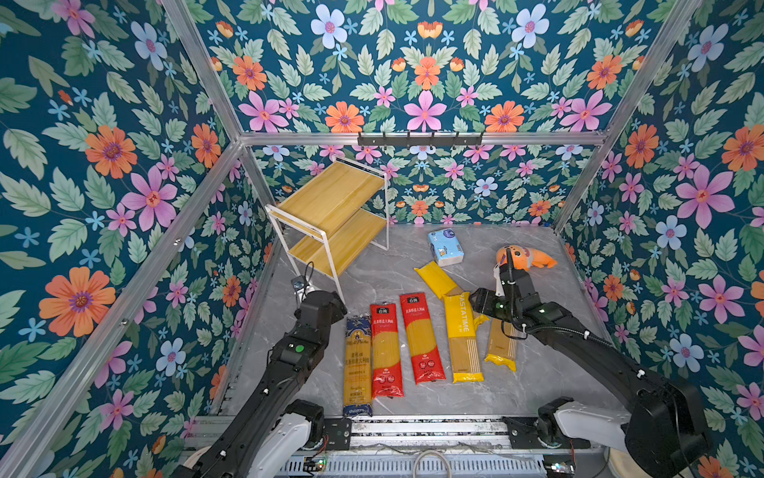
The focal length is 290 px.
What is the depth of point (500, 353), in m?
0.877
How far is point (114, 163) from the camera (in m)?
0.574
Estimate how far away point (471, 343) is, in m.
0.881
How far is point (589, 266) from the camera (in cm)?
108.7
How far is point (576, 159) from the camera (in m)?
1.028
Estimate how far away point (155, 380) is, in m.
0.672
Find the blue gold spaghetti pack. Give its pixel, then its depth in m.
(359, 374), 0.835 m
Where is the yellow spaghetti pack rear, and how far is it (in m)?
(443, 285), 1.027 m
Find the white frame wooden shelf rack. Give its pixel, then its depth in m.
(340, 211), 0.815 m
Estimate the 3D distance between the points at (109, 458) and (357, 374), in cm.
51.5
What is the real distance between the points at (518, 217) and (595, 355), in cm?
82.0
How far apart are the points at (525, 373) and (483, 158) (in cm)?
71.3
